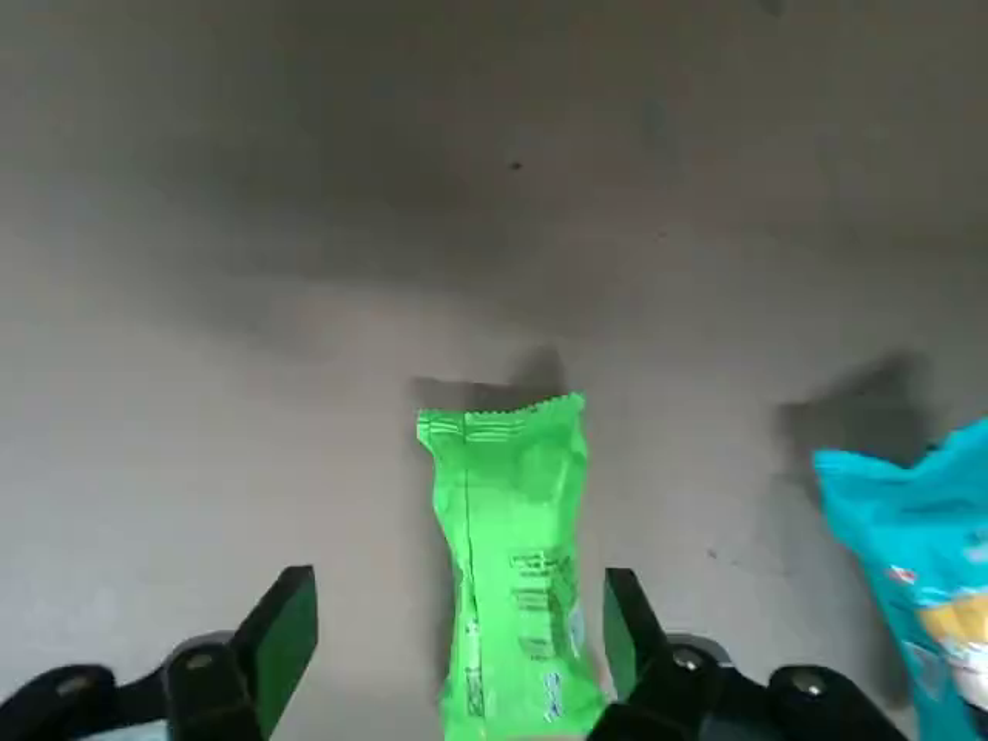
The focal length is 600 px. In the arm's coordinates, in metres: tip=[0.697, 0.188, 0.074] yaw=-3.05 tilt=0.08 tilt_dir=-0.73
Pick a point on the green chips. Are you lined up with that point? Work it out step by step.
Green chips: at (511, 570)
Going straight down, the gripper lands at: (473, 548)
Offset right in the picture ≈ 0.011 m
Offset up in the picture ≈ -0.007 m
Picture right, in the arm's axes = (cos(yaw), sin(yaw)) = (cos(-3.05), sin(-3.05)) = (-0.996, -0.091)
Picture up, in the arm's axes = (-sin(yaw), cos(yaw)) = (0.091, -0.996)
Move = offset right × picture right + offset up × picture up = 0.011 × (-0.996, -0.091) + (-0.007) × (0.091, -0.996) = (-0.012, 0.006) m
Target = tip + move = (0.697, 0.188) + (-0.012, 0.006) = (0.685, 0.194) m
Length of the move = √((-0.012)² + 0.006²) = 0.013 m
Lined up (within 0.02 m)? 0.013 < 0.02, so yes
